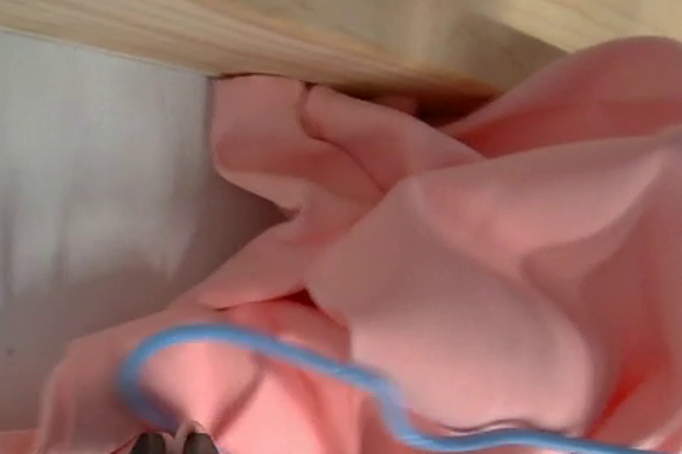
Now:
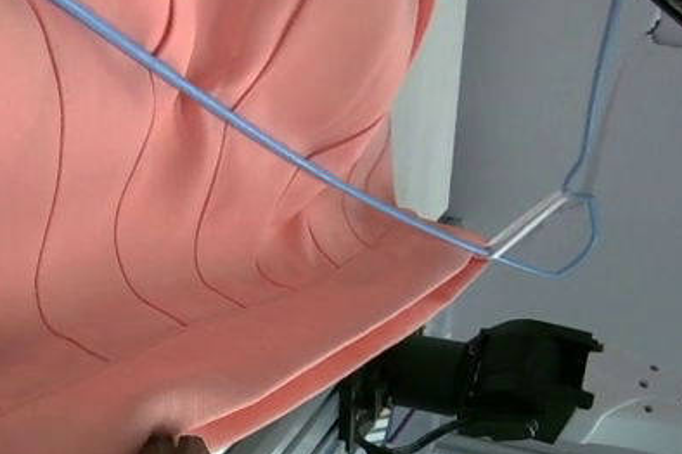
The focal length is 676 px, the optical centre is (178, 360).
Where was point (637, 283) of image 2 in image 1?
out of view
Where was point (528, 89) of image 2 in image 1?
out of view
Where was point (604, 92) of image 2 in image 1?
out of view
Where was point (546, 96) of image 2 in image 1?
out of view
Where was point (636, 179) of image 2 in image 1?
out of view
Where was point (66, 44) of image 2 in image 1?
out of view
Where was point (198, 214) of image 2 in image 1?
out of view
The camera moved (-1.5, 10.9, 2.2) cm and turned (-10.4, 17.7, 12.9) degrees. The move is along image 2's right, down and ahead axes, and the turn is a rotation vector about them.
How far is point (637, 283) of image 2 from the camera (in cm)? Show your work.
In image 1: out of view, so can't triangulate
Estimated depth ≈ 71.7 cm
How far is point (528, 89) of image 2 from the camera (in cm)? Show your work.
In image 1: out of view, so can't triangulate
Estimated depth ≈ 69.7 cm
